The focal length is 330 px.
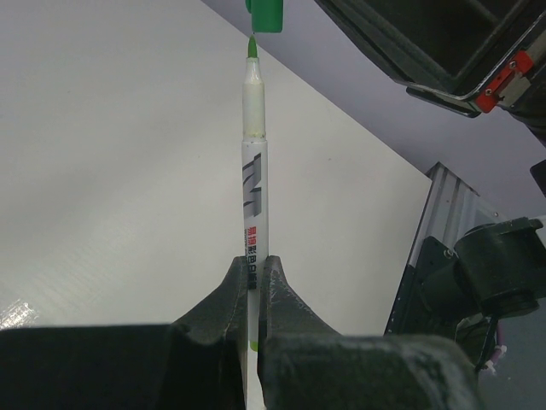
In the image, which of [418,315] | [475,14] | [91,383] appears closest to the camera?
[91,383]

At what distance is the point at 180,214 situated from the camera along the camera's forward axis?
1.155 feet

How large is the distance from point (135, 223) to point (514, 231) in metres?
0.372

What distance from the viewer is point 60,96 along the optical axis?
1.210 ft

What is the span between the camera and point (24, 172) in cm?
30.8

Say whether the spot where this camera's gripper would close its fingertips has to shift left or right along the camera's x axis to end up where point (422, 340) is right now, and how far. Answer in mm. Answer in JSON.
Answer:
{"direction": "right", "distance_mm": 24}

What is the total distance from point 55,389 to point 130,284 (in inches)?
11.43

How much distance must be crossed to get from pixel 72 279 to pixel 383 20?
0.964ft

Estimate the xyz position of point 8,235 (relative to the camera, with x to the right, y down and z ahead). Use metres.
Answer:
(-0.225, 0.023, 0.275)

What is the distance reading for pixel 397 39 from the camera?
107 millimetres

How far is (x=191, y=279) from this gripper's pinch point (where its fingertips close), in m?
0.191

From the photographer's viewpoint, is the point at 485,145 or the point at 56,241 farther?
the point at 485,145

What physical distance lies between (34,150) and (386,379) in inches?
15.37

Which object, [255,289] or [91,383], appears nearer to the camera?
[91,383]

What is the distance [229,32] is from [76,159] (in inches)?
14.92

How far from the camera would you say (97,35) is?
0.446 m

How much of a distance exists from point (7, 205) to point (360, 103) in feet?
1.810

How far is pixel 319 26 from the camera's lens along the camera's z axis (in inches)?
22.66

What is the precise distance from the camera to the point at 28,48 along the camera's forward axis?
0.387 meters

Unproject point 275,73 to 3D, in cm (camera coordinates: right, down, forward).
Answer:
(-0.4, -23.3, 57.3)

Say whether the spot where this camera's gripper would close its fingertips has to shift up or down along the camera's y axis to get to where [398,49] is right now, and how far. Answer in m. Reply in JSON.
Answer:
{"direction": "up", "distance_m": 0.077}

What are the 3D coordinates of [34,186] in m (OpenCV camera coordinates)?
(-0.226, -0.020, 0.305)

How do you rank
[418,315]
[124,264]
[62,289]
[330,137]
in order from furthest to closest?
[330,137], [418,315], [124,264], [62,289]

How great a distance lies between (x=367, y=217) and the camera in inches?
18.50

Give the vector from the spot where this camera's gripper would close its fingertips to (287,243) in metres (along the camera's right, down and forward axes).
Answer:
(0.020, 0.016, 0.241)

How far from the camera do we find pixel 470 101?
0.107m
